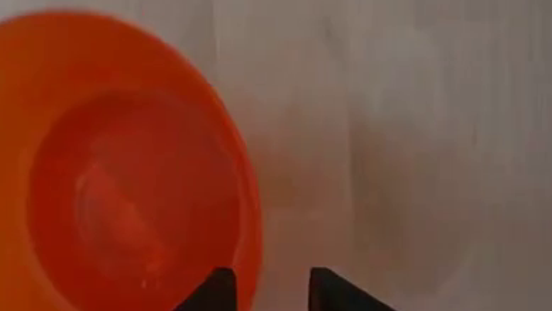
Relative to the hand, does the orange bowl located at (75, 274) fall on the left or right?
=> left
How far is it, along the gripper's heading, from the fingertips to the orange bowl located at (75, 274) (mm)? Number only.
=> 62
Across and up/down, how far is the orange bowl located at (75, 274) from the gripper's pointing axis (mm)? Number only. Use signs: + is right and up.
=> (-73, -30)
